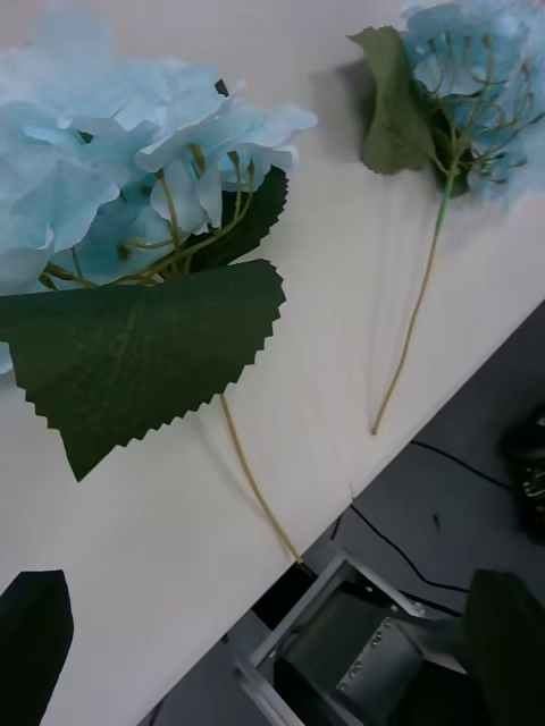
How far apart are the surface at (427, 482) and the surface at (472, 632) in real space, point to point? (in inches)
approximately 66.8 inches
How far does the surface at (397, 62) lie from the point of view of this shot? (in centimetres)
approximately 28.2 centimetres
